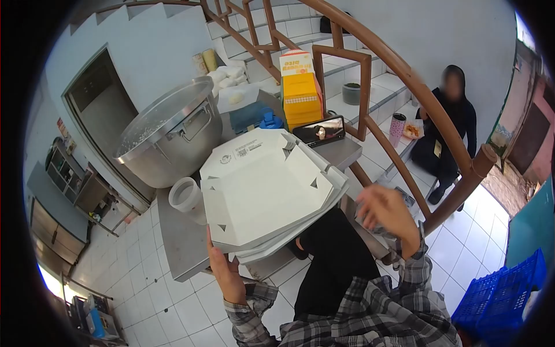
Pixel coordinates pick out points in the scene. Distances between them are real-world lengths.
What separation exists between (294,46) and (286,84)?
299 millimetres

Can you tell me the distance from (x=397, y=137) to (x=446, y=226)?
0.847m

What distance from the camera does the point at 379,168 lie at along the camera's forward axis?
2.951 ft

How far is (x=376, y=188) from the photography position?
1.016 feet

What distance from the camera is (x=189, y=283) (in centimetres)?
101.4

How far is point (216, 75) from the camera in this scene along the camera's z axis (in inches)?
40.86

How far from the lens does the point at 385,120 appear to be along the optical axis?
42.83 inches

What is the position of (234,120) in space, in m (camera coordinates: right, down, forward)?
(-0.275, -0.235, 0.748)

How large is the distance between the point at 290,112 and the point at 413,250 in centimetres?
47.5

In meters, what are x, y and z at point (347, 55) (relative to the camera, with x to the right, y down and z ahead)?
(0.157, -0.345, 0.427)

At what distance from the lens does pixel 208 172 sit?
46.1 cm

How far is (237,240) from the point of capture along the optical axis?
0.986ft

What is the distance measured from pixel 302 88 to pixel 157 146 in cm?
42.6

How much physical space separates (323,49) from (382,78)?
1.070 metres

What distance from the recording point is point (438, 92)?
798 millimetres

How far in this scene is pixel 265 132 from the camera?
0.530 m

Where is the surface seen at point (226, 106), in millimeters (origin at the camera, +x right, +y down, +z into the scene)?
(-384, -372, 903)

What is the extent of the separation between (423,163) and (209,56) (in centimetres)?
187.7
